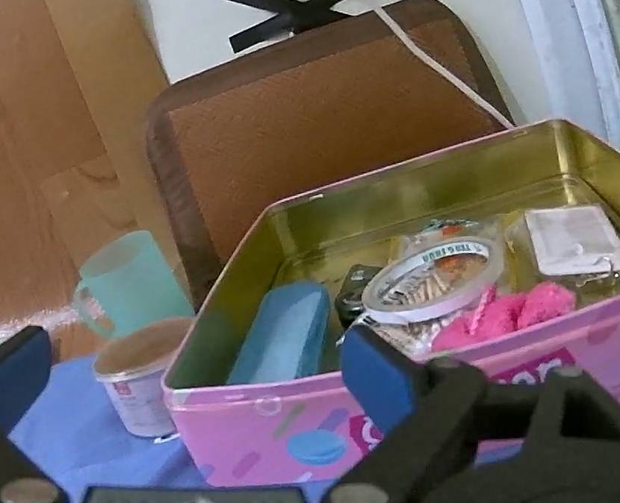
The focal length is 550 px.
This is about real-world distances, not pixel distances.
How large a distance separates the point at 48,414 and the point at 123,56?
35.6cm

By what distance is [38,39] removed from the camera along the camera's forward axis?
492 millimetres

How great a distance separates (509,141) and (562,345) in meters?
0.306

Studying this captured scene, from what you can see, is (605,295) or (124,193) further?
(124,193)

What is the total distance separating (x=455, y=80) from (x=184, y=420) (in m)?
0.380

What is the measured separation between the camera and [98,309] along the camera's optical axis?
1.708ft

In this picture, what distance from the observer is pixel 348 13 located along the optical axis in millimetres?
537

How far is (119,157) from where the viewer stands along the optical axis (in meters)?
0.547

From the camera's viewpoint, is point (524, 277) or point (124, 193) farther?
point (124, 193)

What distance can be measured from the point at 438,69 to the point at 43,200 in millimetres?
427

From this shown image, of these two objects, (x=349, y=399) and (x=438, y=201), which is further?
(x=438, y=201)

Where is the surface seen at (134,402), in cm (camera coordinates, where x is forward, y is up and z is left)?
(34.4, -10.1, 11.1)

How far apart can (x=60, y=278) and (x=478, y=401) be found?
57.9cm

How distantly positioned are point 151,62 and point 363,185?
0.802 feet

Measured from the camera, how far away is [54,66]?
504mm

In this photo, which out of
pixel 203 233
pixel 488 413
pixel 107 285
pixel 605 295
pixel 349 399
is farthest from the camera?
pixel 203 233

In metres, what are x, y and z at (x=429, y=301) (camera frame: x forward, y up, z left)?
(0.302, -0.028, -0.066)

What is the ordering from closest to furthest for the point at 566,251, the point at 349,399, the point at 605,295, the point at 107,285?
the point at 349,399
the point at 605,295
the point at 566,251
the point at 107,285

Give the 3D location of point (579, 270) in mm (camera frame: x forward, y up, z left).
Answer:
(324, -15, -172)

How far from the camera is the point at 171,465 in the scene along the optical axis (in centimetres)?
31.3

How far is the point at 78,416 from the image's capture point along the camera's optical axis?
40.9cm

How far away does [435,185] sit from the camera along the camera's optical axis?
0.512 m

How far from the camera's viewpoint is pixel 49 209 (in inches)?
21.80
